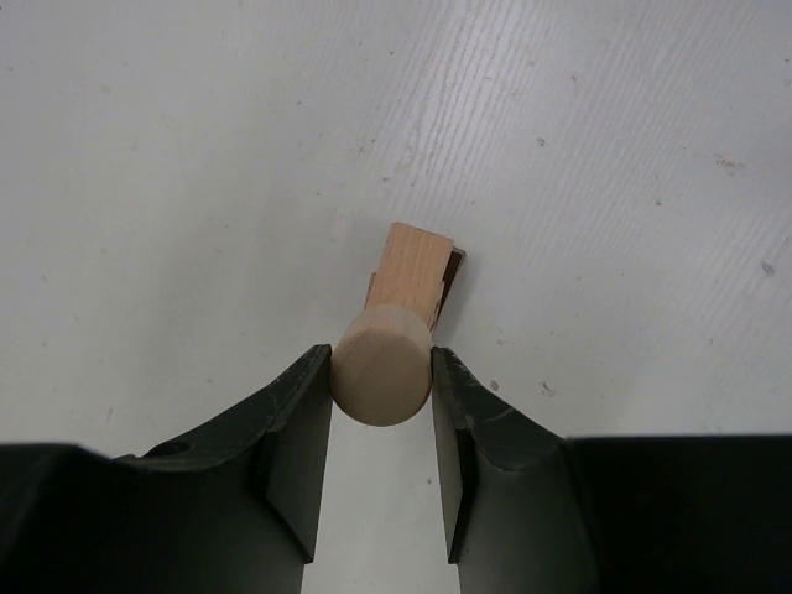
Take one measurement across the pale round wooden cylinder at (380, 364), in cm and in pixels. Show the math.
Physical size ≈ 3.7 cm
Edge pixels: (377, 424), (384, 305)
Size in pixels = √((384 - 377)² + (424 - 305)²) = 119 px
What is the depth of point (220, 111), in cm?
27.1
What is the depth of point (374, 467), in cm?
28.7
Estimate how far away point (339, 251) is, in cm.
27.0
